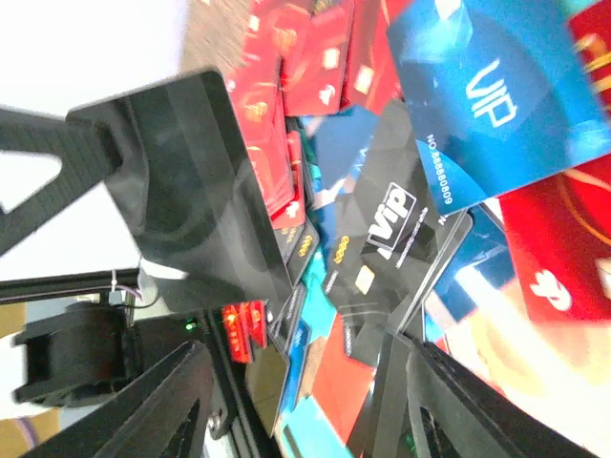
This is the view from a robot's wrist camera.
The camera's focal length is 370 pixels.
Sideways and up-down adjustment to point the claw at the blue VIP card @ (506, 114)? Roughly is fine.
6 cm to the right, 5 cm up
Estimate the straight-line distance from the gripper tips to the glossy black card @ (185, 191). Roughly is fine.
Approximately 7 cm
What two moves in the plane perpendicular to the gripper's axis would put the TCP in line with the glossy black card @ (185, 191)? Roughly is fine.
4 cm to the left, 3 cm up
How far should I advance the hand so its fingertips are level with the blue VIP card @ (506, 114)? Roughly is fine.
Approximately 5 cm
